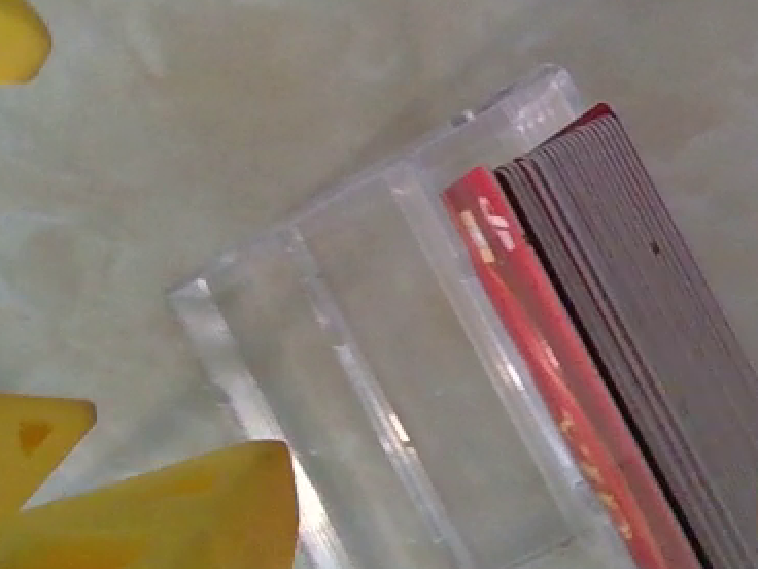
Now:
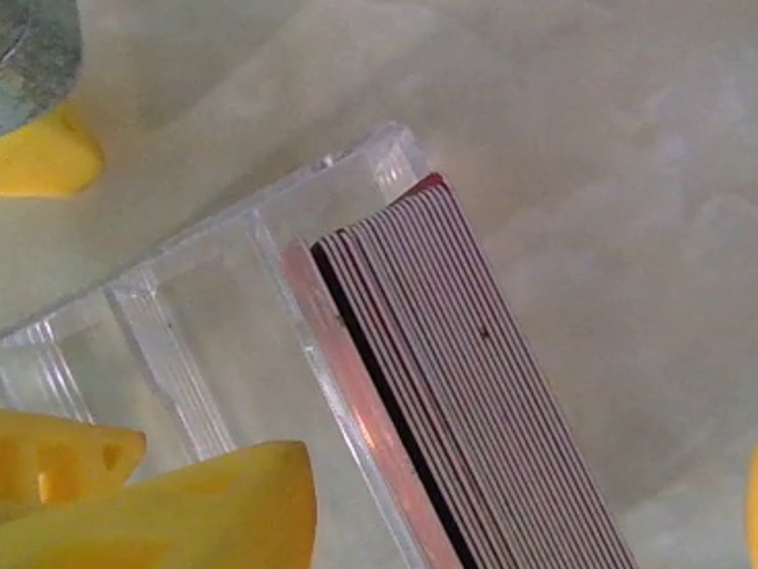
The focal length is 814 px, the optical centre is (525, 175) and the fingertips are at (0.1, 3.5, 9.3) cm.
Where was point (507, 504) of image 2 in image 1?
[685, 406]
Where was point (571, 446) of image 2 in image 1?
[741, 353]
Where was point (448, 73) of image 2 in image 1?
[563, 31]
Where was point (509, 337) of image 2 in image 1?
[678, 250]
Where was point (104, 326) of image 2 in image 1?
[253, 283]
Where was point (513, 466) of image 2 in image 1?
[690, 371]
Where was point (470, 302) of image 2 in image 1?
[642, 219]
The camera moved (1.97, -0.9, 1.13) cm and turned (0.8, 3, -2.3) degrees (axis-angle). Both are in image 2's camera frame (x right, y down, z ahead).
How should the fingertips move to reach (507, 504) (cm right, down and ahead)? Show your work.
Same point in image 1: (685, 406)
Lens distortion: small
With the camera's turn undone = (685, 406) rotated by (-0.8, -3, 2.3) degrees = (632, 422)
Shift in x = 632 − 507 = 125 px
Pixels from centre = 632 − 525 = 107 px
Depth = (focal length × move right − pixels from centre × move ahead) / shift = (814 × 1.97 − 107 × 1.13) / 125 = (1603.58 − 120.91) / 125 = 1482.67 / 125 = 11.9 cm
Right of the camera = (x − centre x) × depth / focal length = (507 − 525) × 11.9 / 814 = -0.3 cm
Down from the camera = (y − centre y) × depth / focal length = (504 − 175) × 11.9 / 814 = 4.8 cm
Offset = (right, down, depth) − fingertips = (-0.3, 4.8, 11.9) − (0.1, 3.5, 9.3) = (-0.4, 1.3, 2.6) cm
If I closed now, would that point be between the fingertips? no
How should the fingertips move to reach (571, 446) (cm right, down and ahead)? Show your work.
Same point in image 1: (741, 353)
Lens distortion: small
With the camera's turn undone = (741, 353) rotated by (-0.8, -3, 2.3) degrees = (689, 370)
Shift in x = 689 − 571 = 118 px
Pixels from centre = 689 − 525 = 164 px
Depth = (focal length × move right − pixels from centre × move ahead) / shift = (814 × 1.97 − 164 × 1.13) / 118 = (1603.58 − 185.32) / 118 = 1418.26 / 118 = 12.0 cm
Right of the camera = (x − centre x) × depth / focal length = (571 − 525) × 12.0 / 814 = 0.7 cm
Down from the camera = (y − centre y) × depth / focal length = (446 − 175) × 12.0 / 814 = 4.0 cm
Offset = (right, down, depth) − fingertips = (0.7, 4.0, 12.0) − (0.1, 3.5, 9.3) = (0.6, 0.5, 2.7) cm
If I closed now, would that point be between the fingertips? no
